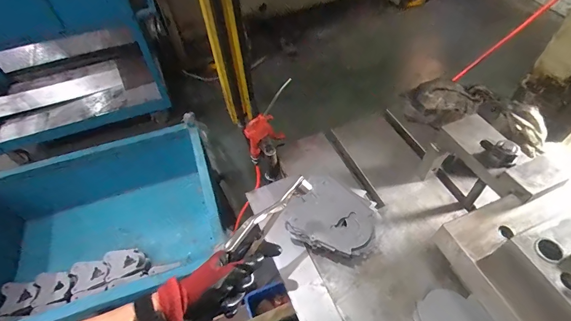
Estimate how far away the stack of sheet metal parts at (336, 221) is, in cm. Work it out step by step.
Endpoints: (285, 216), (377, 216)
Real span: about 17.6 cm
Apparent span = 377 - 285 = 92 px
Focal length: about 320 px
Distance = focal length * real span / apparent span = 320 * 17.6 / 92 = 61.2 cm
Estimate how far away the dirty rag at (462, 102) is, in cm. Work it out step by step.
Endpoints: (403, 94), (546, 136)
Real span: about 34.2 cm
Apparent span = sqrt((546 - 403)^2 + (136 - 94)^2) = 149 px
Distance = focal length * real span / apparent span = 320 * 34.2 / 149 = 73.4 cm
